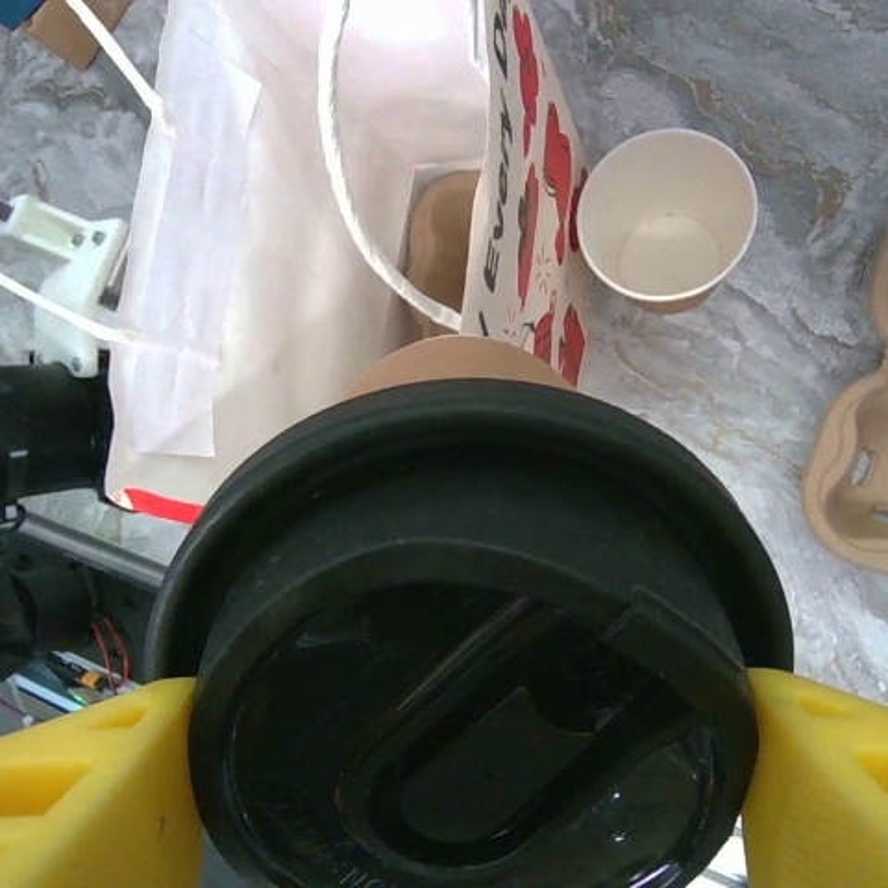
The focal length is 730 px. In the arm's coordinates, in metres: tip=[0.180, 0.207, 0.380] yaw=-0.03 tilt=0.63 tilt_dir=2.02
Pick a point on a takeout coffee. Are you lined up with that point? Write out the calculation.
Takeout coffee: pixel (468, 611)
Where the gripper would land if it went straight down: (469, 718)
Offset right in the picture ≈ 0.006 m
Offset up in the picture ≈ 0.016 m
Picture right, in the arm's axes = (cos(yaw), sin(yaw)) = (cos(-0.03), sin(-0.03)) = (1.000, -0.030)
Picture up, in the arm's axes = (-sin(yaw), cos(yaw)) = (0.030, 1.000)
Move = offset right · picture right + offset up · picture up = 0.006 · (1.000, -0.030) + 0.016 · (0.030, 1.000) = (0.006, 0.016) m
New position = tip + move = (0.180, 0.207) + (0.006, 0.016) = (0.186, 0.223) m
Distance to move = √(0.006² + 0.016²) = 0.017 m
Lined up (within 0.02 m)? 0.017 < 0.02, so yes
